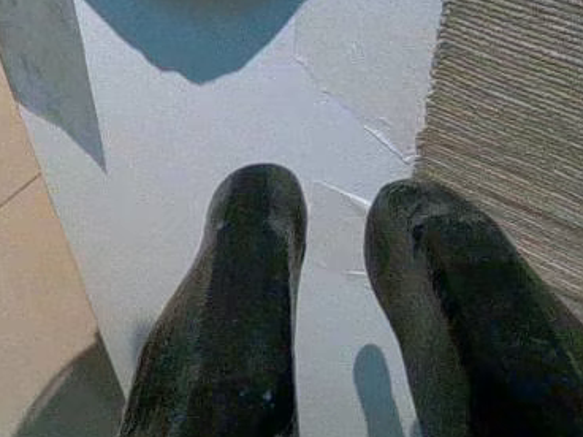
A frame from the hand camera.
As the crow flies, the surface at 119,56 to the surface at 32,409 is sixty-five centimetres.
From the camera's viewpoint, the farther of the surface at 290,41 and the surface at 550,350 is the surface at 290,41.
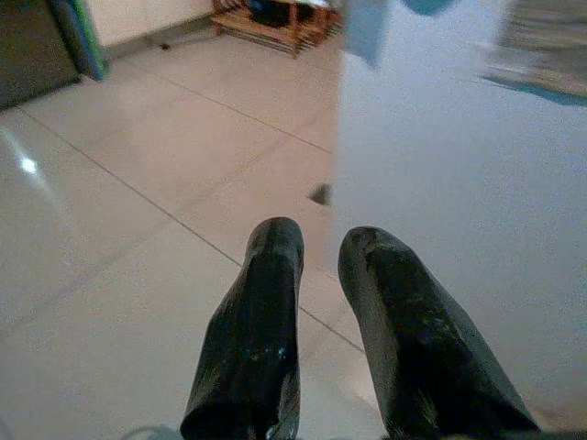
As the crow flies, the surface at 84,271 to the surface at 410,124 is eighty-six centimetres.
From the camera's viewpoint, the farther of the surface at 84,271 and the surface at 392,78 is the surface at 84,271.
